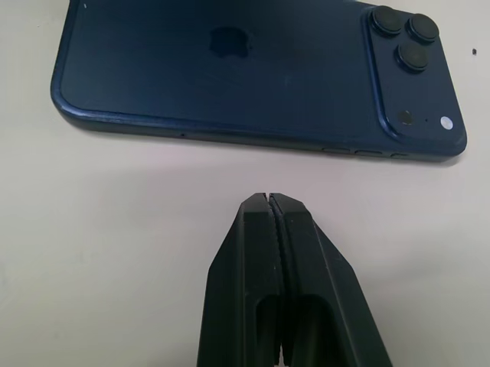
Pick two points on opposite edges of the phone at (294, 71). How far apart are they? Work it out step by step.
True span: about 17.8 cm
Edges: (59, 51), (452, 86)
Span in pixels = sqrt((452 - 59)^2 + (86 - 51)^2) = 395 px
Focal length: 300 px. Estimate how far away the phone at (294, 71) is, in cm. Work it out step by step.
Depth = focal length * true span / span in pixels = 300 * 17.8 / 395 = 13.5 cm
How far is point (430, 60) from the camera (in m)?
0.15
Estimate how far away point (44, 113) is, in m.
0.11
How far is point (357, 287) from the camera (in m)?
0.06
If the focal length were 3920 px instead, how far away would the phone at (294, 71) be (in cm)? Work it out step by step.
Depth = focal length * true span / span in pixels = 3920 * 17.8 / 395 = 176.6 cm
